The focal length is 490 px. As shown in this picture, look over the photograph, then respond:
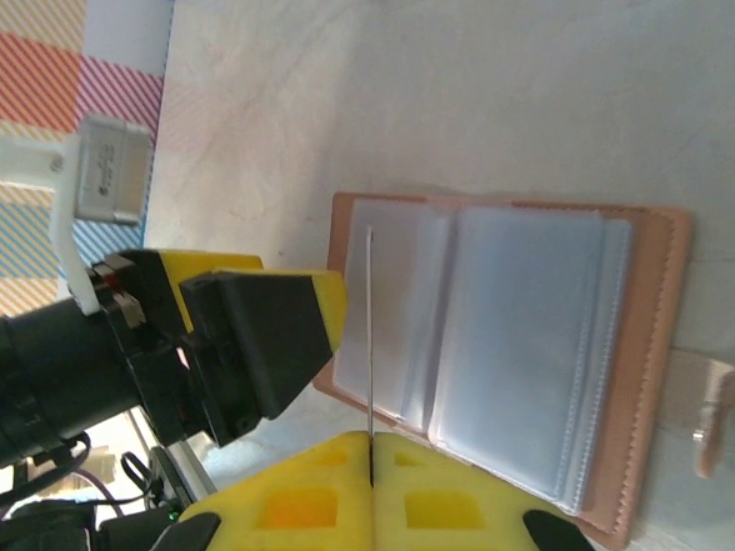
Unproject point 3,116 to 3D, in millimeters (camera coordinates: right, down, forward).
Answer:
(-381, -166, 504)

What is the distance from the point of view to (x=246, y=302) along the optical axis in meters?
0.178

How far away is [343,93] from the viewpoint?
27.5 centimetres

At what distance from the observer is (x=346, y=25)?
0.275m

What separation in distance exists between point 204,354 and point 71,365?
58 mm

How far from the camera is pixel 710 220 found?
13.7 centimetres

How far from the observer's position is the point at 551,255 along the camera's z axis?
0.173 meters

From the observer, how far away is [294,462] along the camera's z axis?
78 mm

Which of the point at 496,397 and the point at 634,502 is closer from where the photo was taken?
the point at 634,502

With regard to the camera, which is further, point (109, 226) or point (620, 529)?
point (109, 226)

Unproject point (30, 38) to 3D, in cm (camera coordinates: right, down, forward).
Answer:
(-34.8, -24.6, 49.9)

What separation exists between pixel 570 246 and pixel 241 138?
281 millimetres

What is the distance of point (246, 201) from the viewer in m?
0.363

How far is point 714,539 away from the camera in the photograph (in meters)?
0.133

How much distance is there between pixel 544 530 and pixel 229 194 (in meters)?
0.367

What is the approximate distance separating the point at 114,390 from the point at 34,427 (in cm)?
3.0

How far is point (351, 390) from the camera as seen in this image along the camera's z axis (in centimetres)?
25.6

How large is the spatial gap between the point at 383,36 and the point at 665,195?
0.165 meters

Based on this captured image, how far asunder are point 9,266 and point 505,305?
0.584 meters

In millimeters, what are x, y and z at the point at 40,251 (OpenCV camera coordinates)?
(-380, -28, 562)

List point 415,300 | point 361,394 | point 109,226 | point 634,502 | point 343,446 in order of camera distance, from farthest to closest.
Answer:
point 109,226, point 361,394, point 415,300, point 634,502, point 343,446

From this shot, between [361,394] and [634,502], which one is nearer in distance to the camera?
[634,502]

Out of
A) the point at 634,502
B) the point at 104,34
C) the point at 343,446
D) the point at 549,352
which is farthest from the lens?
the point at 104,34
